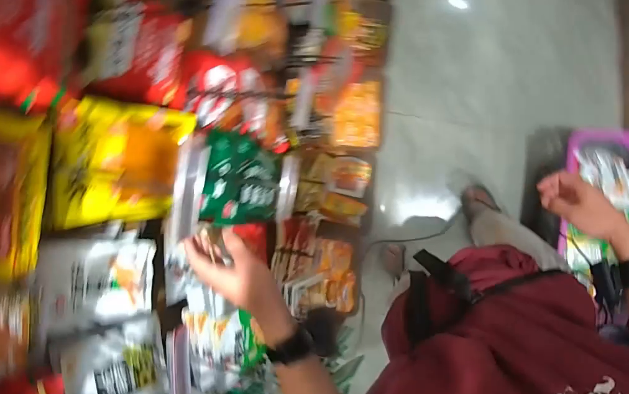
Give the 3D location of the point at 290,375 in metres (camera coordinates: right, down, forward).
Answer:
(-0.034, 0.223, 0.442)

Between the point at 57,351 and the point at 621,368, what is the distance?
63.1 cm

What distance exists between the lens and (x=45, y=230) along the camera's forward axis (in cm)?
39.7

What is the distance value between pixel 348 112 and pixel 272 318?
948mm

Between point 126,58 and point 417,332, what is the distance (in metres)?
0.597

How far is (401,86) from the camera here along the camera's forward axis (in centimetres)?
142.3

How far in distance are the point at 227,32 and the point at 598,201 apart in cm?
50.4

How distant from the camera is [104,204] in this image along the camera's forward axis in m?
0.481

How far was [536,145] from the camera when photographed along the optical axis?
1.266 m

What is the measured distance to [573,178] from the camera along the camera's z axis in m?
0.459

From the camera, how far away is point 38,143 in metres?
0.334

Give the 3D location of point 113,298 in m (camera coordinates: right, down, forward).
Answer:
(-0.319, 0.156, 0.526)

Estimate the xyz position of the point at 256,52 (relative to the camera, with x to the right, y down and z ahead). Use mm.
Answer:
(-133, -313, 789)

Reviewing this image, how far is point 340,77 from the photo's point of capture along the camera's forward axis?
1071mm

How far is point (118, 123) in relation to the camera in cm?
48.3

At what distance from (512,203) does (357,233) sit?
592 millimetres

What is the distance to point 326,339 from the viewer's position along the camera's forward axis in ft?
1.601

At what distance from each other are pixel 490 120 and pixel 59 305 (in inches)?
57.27
